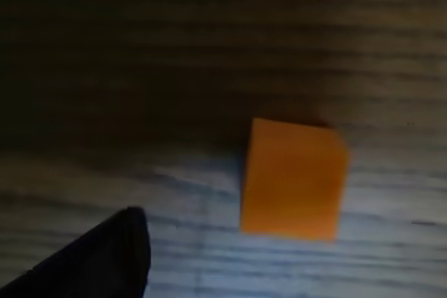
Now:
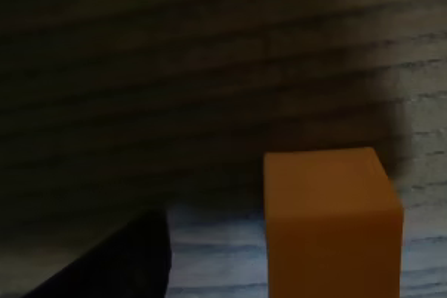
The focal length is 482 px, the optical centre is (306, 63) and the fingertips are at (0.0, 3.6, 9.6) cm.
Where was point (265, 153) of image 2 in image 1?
[252, 118]
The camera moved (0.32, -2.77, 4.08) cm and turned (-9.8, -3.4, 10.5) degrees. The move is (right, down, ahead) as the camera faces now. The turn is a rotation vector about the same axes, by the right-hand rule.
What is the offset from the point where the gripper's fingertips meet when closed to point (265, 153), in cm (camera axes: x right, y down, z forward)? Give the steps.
In image 1: (252, 118)
Lens distortion: small
With the camera's turn undone = (252, 118) rotated by (9.8, 3.4, -10.5) degrees = (284, 42)
Disparity in y = 42 - 153 = -111 px
Pixels from centre = 42 - 63 = -21 px
Depth = (focal length * move down - pixels from centre * move ahead) / disparity = (482 * (-2.77) - (-21) * 4.08) / (-111) = (-1335.14 - (-85.68)) / (-111) = -1249.46 / (-111) = 11.3 cm
Right of the camera = (x - centre x) * depth / focal length = (265 - 306) * 11.3 / 482 = -1.0 cm
Down from the camera = (y - centre y) * depth / focal length = (153 - 63) * 11.3 / 482 = 2.1 cm
Offset = (right, down, depth) - fingertips = (-1.0, 2.1, 11.3) - (0.0, 3.6, 9.6) = (-1.0, -1.5, 1.7) cm
Between the fingers? no
